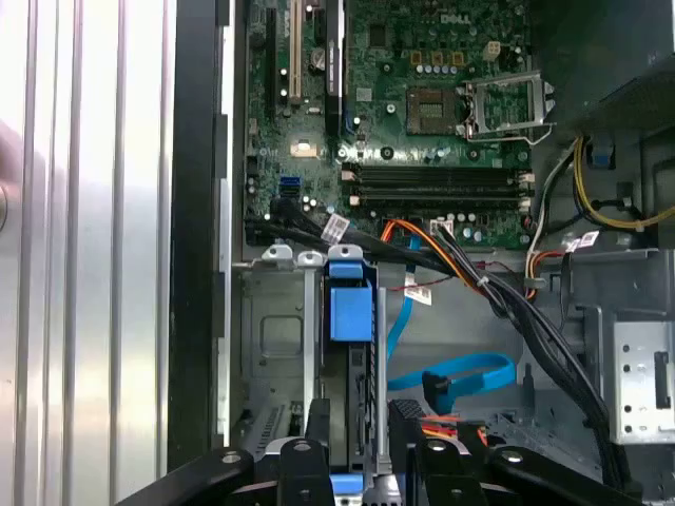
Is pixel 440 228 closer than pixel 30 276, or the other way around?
pixel 440 228

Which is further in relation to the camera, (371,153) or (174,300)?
(371,153)

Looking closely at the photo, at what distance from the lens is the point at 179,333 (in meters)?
0.190

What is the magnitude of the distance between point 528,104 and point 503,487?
313mm

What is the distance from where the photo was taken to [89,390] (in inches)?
14.13

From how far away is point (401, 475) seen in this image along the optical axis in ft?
0.386

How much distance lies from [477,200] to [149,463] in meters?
0.354

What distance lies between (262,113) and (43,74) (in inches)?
8.08

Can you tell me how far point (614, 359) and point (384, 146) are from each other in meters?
0.232

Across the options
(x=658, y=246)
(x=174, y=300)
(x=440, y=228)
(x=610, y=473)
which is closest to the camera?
(x=174, y=300)

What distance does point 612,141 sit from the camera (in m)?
0.352

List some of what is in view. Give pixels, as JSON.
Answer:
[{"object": "blue cable", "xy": [484, 382]}]

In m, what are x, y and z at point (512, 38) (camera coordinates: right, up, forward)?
(0.157, 0.194, 0.367)

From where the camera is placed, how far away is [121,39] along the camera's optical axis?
14.79 inches

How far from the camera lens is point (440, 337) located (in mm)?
366

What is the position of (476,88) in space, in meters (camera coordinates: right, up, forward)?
(0.122, 0.147, 0.360)

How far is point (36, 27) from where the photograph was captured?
1.228 ft

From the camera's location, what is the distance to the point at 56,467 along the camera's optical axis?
0.355 m
